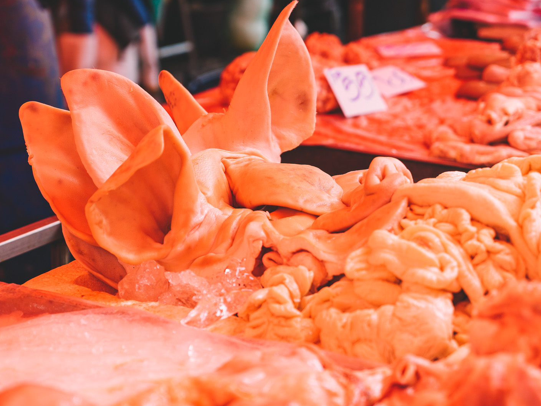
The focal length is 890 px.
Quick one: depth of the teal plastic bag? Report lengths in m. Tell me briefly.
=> It's roughly 3.37 metres from the lens.
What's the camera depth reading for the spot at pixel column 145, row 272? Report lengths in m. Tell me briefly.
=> Looks like 0.93 metres.
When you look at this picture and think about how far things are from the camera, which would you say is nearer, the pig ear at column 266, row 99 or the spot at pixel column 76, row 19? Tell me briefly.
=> The pig ear at column 266, row 99.
